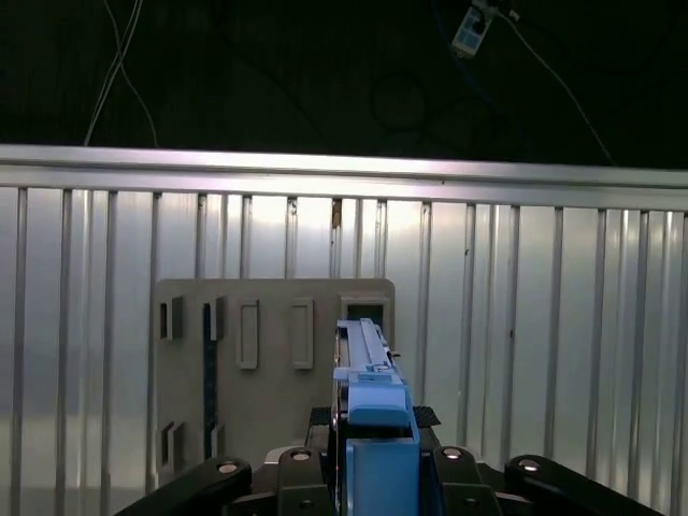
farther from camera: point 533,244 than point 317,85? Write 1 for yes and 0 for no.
0
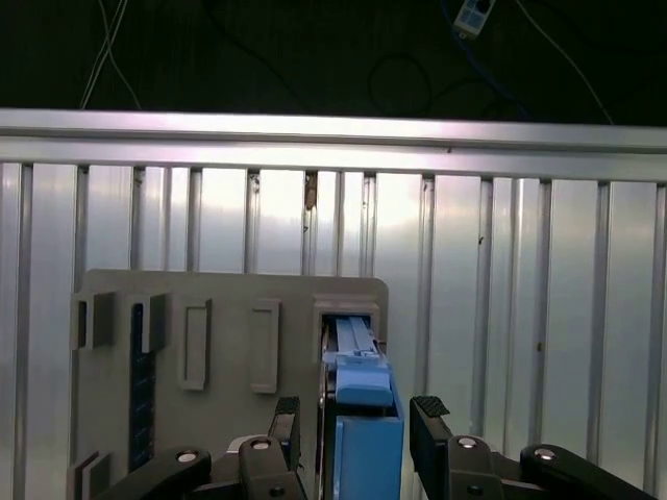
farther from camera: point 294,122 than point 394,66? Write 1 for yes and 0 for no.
0
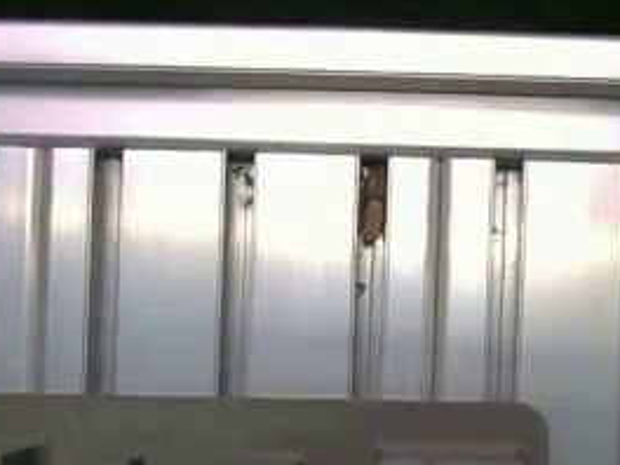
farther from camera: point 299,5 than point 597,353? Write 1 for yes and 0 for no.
1
